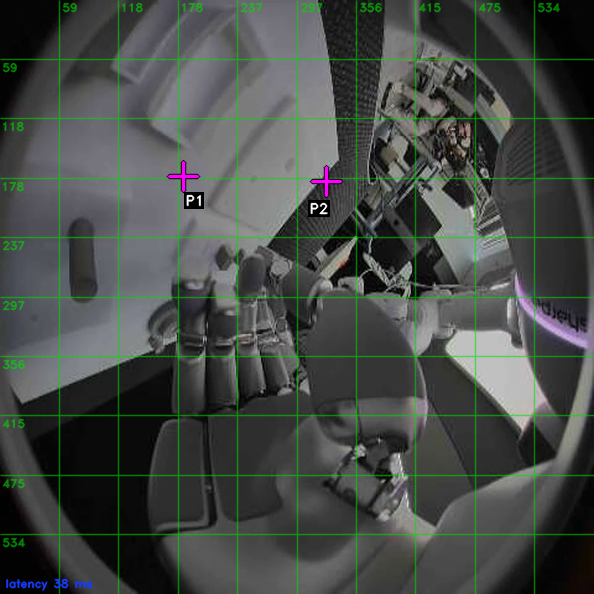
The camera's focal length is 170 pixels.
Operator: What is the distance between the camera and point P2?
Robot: 28 centimetres
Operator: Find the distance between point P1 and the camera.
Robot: 10 centimetres
